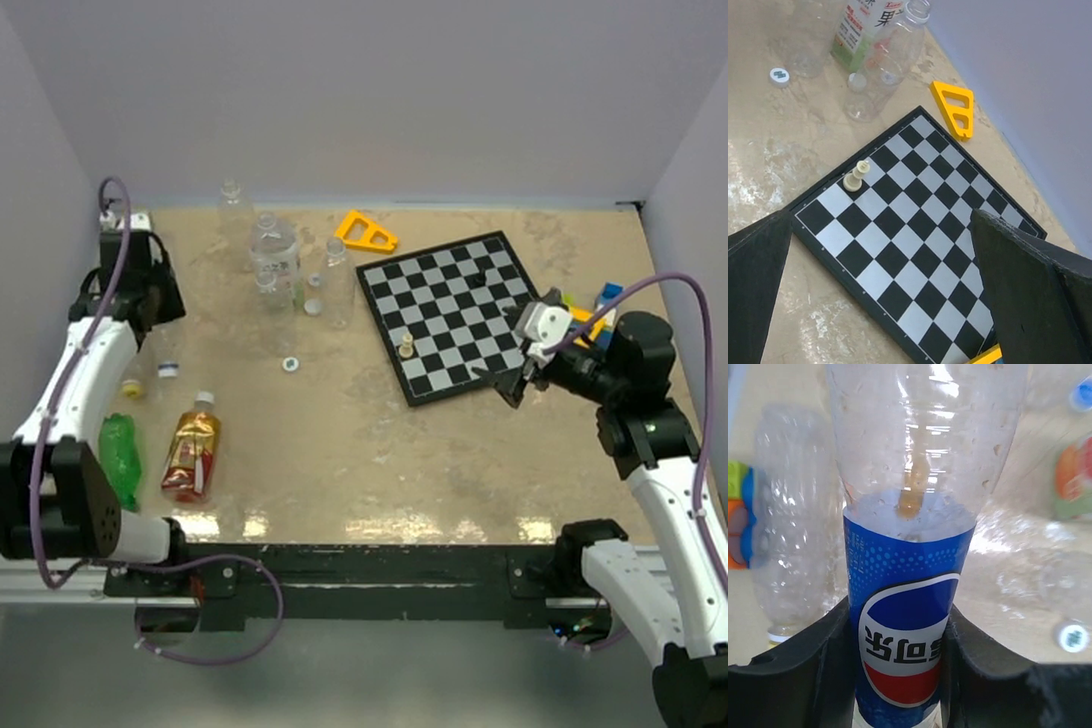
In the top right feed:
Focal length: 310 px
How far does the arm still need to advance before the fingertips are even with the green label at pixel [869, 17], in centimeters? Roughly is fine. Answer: Approximately 39 cm
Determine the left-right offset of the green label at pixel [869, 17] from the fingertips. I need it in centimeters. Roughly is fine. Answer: 2 cm to the left
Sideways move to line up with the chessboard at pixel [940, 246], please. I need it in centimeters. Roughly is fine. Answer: 8 cm to the right
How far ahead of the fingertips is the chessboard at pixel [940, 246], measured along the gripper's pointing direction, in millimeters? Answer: Approximately 126 mm
